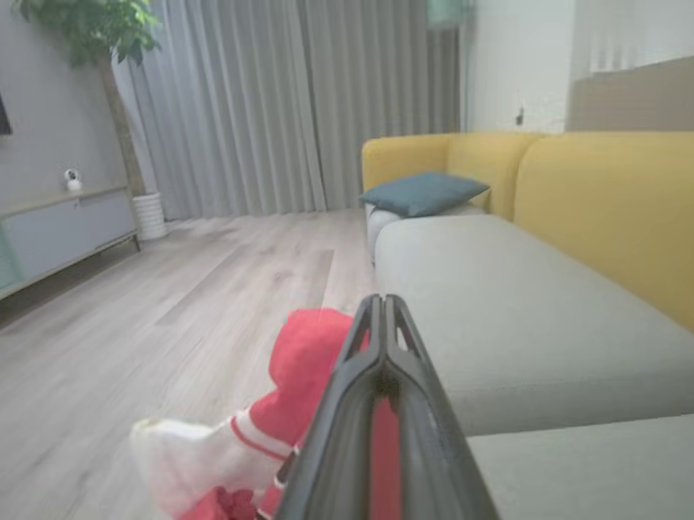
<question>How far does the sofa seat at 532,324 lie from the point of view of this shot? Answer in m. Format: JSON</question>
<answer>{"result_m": 0.62}</answer>
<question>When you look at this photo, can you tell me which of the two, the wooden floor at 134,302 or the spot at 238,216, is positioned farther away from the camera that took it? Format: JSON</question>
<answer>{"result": "spot at 238,216"}</answer>
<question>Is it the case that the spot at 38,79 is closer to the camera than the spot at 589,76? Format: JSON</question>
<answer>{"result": false}</answer>
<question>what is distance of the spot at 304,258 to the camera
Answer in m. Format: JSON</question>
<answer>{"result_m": 2.29}</answer>
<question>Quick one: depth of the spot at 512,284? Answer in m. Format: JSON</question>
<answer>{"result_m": 0.79}</answer>
